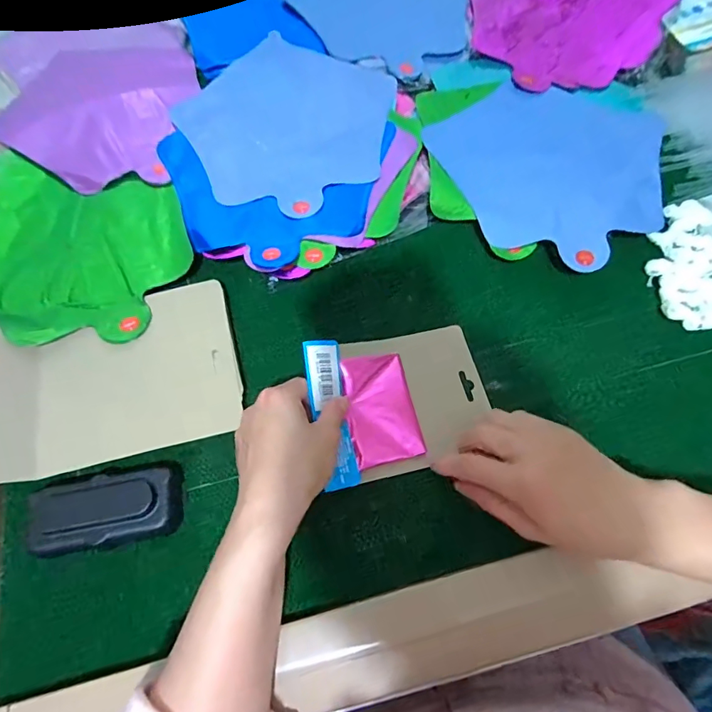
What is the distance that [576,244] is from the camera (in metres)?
0.42

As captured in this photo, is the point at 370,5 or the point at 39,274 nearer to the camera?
the point at 39,274

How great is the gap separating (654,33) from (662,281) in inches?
13.26

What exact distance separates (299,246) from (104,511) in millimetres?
258

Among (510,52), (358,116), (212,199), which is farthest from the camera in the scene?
(510,52)

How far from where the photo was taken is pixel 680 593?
30.9 centimetres

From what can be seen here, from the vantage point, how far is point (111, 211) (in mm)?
454

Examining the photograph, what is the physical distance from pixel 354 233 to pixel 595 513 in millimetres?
291

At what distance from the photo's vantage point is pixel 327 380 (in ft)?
1.18

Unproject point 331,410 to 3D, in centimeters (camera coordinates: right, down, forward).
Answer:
(-1.8, 4.0, 34.4)

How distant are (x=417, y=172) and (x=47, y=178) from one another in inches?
14.74

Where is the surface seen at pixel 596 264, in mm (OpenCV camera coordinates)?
(212, -80, 410)

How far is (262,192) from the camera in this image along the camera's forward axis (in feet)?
1.47

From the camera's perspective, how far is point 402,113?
1.677 feet

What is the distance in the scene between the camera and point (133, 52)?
23.36 inches

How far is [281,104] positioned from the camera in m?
0.51

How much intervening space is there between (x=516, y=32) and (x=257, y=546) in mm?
635

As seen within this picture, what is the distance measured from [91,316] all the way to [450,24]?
53.8 centimetres

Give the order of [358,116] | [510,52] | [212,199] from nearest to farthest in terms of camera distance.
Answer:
[212,199] → [358,116] → [510,52]

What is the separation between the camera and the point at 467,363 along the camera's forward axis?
1.289 ft

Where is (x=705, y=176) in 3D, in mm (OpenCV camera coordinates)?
(357, -183, 475)

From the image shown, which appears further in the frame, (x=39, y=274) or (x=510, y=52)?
(x=510, y=52)
